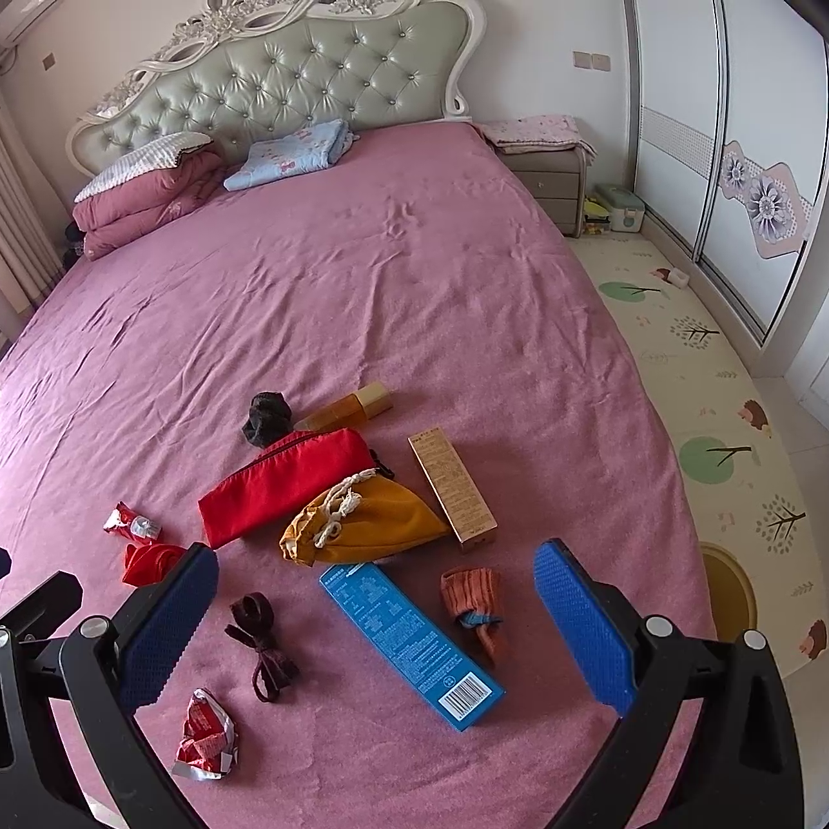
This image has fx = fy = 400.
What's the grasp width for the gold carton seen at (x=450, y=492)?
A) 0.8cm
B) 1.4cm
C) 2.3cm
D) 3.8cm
D)
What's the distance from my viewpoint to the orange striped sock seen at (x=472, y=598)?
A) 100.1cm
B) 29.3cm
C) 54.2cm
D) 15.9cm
B)
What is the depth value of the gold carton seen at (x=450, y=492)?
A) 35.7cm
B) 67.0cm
A)
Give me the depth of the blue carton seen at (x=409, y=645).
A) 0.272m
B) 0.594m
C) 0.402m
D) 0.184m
A)
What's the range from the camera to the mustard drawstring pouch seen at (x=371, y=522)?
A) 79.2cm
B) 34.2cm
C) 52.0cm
B)
